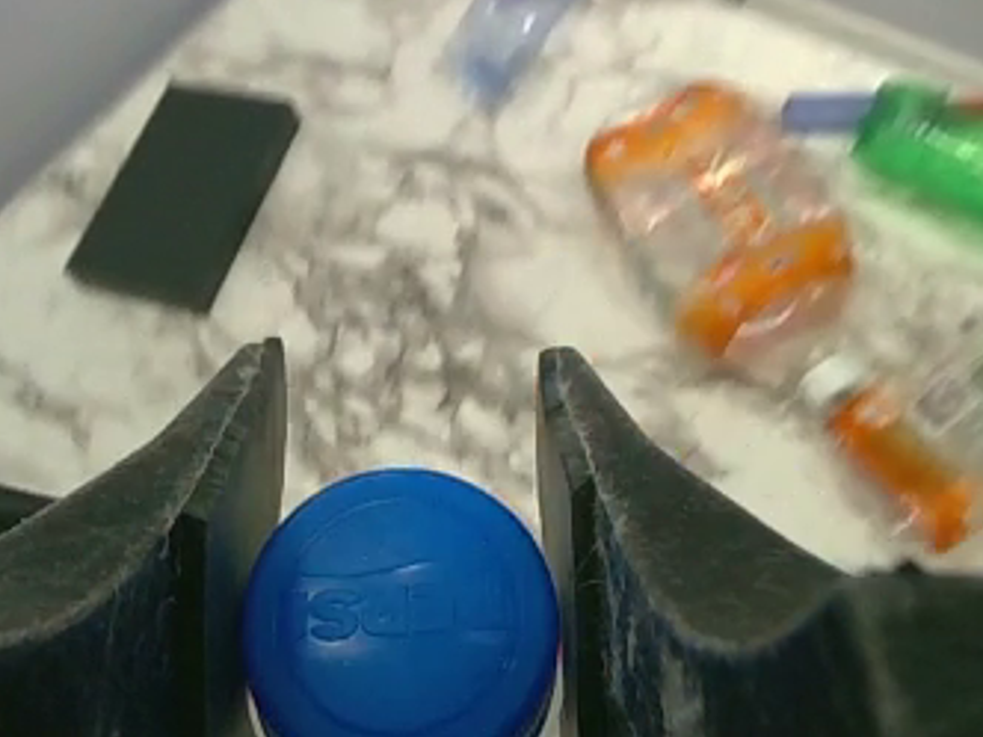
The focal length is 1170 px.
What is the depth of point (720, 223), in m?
0.624
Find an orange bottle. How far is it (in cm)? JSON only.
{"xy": [720, 211], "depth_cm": 62.9}
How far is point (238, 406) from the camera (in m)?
0.118
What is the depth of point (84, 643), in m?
0.066
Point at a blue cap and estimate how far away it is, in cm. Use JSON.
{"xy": [398, 626], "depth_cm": 10.4}
